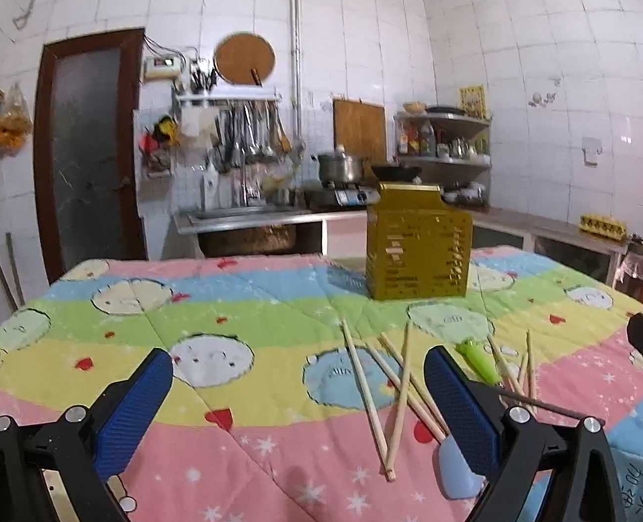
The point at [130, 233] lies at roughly 142.4 cm from the camera.
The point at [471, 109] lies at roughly 197.6 cm from the camera.
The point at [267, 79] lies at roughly 156.4 cm from the camera.
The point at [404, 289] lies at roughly 42.9 cm from the camera.
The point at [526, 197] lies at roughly 174.5 cm from the camera.
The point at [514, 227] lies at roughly 136.2 cm from the camera.
